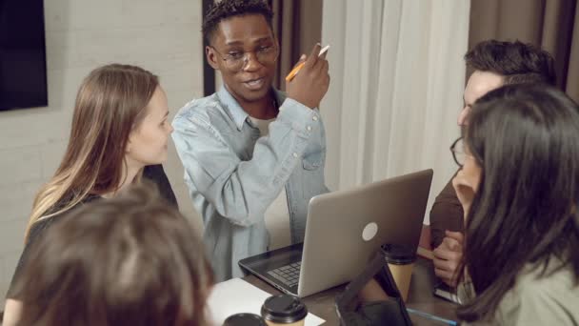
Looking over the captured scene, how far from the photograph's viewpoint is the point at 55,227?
0.77m

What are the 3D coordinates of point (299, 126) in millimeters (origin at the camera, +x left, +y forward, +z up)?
(-26, 1646, 94)

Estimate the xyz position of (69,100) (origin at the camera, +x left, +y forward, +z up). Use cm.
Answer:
(89, 261, 25)

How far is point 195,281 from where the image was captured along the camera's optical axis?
76 centimetres

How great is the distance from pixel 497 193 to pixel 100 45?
2.01m

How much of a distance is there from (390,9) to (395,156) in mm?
592

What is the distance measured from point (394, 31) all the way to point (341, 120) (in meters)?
0.47

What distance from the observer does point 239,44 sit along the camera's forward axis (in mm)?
1812

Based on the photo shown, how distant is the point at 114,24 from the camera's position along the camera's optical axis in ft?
8.67

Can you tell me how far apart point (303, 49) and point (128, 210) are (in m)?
2.02

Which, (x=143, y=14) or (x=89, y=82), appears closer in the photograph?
(x=89, y=82)

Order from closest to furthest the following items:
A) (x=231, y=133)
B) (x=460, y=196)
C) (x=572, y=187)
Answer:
(x=572, y=187) < (x=460, y=196) < (x=231, y=133)

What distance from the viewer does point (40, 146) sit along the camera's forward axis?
256 cm

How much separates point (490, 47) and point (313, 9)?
3.69 feet

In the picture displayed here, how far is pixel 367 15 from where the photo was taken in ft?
8.68

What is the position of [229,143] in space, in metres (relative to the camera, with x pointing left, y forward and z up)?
(0.17, 1.79, 0.05)

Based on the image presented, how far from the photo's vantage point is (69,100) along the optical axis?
2.61 meters

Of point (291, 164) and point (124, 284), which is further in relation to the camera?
point (291, 164)

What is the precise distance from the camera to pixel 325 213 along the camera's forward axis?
1.32 m

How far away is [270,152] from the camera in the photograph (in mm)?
1639

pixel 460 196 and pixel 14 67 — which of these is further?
pixel 14 67

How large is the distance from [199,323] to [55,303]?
0.17 meters

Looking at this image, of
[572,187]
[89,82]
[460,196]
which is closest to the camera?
[572,187]
